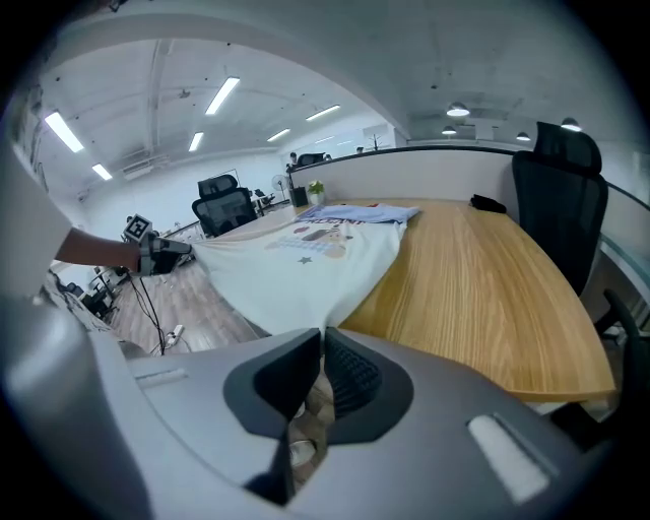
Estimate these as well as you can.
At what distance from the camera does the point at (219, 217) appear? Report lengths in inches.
42 in.
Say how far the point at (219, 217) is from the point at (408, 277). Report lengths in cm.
Straight line: 134 cm.
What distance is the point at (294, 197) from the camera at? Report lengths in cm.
Close to 95 cm.
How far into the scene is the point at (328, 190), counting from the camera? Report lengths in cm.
That's 98 cm.
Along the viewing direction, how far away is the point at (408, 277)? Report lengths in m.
0.21 m from the camera.
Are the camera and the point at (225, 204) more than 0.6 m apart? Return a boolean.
True
